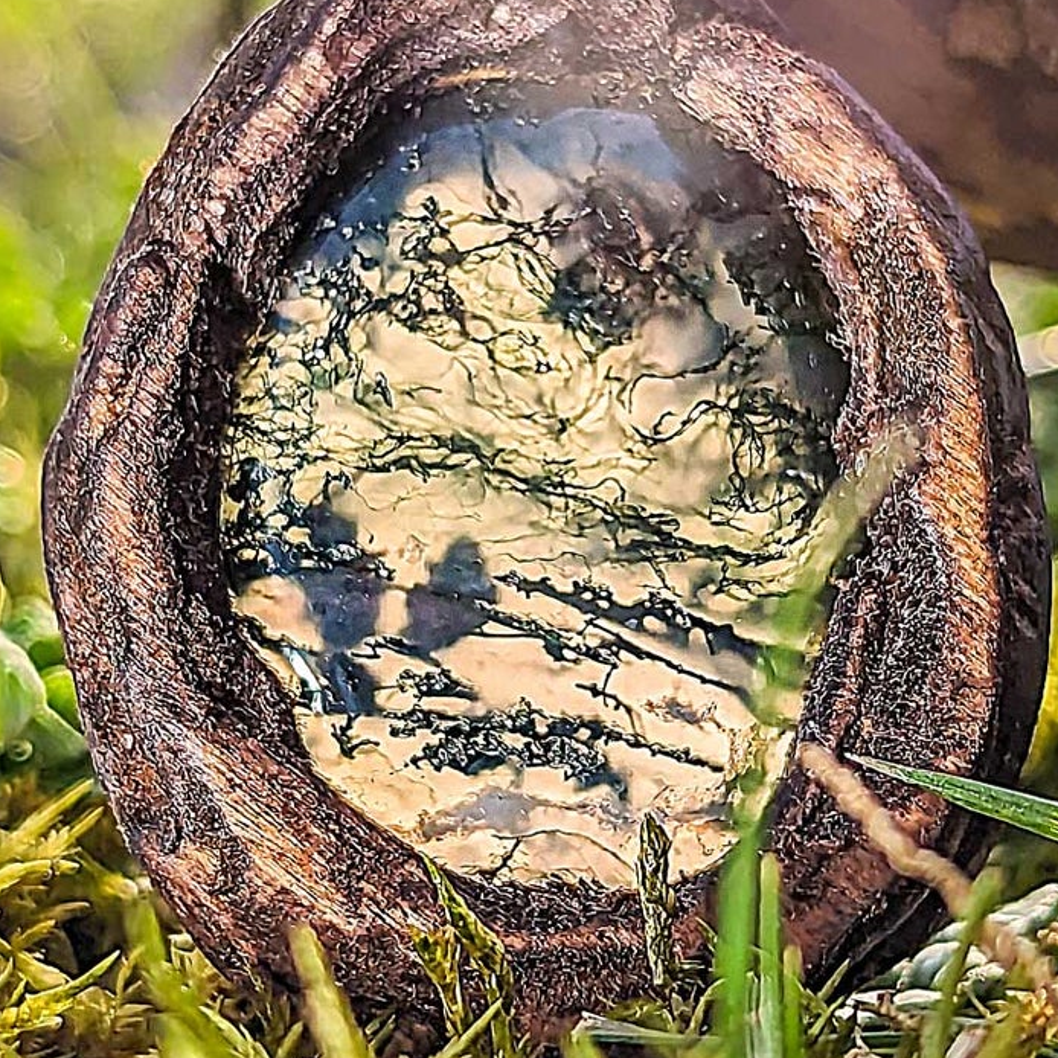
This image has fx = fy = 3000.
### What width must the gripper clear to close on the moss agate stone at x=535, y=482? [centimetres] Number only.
2.3

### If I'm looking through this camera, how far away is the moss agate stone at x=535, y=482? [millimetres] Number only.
120

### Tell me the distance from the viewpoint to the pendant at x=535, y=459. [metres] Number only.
0.120

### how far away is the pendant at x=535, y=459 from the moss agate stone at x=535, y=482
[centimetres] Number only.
0.1

